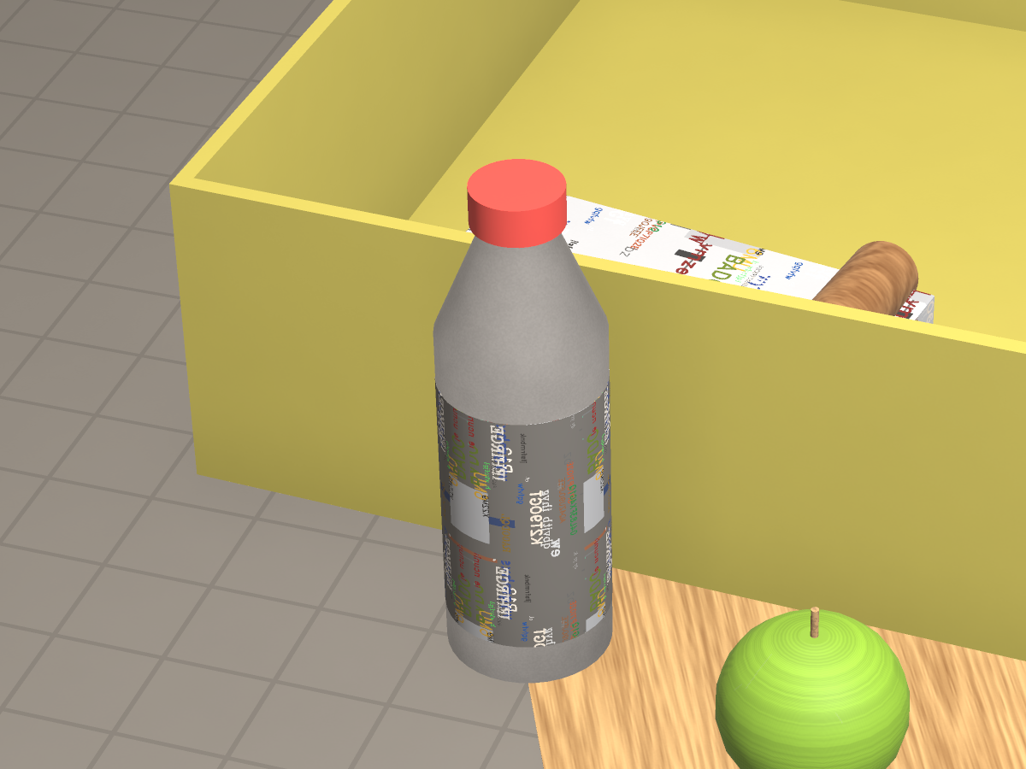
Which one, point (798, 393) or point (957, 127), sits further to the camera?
point (957, 127)

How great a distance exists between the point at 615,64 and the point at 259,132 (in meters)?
0.28

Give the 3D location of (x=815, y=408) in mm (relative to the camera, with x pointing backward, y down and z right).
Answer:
(-1133, 8, 96)

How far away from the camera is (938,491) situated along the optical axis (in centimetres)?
113.3

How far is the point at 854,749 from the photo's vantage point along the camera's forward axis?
3.524ft

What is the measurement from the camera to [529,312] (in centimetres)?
108.1

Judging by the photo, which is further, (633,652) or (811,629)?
(633,652)

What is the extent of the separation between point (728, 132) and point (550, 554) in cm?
34.7

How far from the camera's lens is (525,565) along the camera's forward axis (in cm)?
112.7

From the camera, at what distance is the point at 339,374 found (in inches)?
47.32

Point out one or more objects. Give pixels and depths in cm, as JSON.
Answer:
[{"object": "bottle", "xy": [524, 437], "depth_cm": 109.8}]

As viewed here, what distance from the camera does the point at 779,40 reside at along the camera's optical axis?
1486mm

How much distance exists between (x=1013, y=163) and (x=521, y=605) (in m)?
0.36

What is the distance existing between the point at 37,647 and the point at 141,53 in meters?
0.39

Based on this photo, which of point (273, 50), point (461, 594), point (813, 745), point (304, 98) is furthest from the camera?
point (273, 50)

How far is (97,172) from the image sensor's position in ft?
4.66

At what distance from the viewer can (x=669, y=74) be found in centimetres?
146.5

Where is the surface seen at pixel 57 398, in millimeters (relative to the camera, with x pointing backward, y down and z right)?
(-1293, 5, -165)
